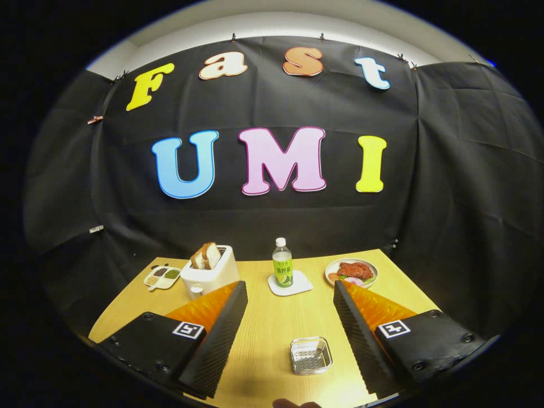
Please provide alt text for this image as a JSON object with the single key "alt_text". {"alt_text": "Fisheye view of a gripper above a wooden table with a toaster, a bottle and food, before a black curtain with colourful letters reading Fast UMI."}
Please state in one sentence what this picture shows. The picture shows a two-jawed gripper over a wooden table that holds a toaster with bread, a bottle, a plate of food and a metallic container, in front of a black curtain bearing colourful letters.
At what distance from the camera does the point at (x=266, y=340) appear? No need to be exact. about 35 cm
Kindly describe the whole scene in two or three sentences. A wide-angle view looks past the two black and orange jaws of a gripper towards a light wooden table. On the table are a white toaster with bread, a bottle with a green label, a plate of food, a small palette-shaped dish and a shiny metallic container. Behind the table hangs a black curtain decorated with large colourful letters that read "Fast UMI".
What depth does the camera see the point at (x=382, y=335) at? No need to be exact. about 5 cm
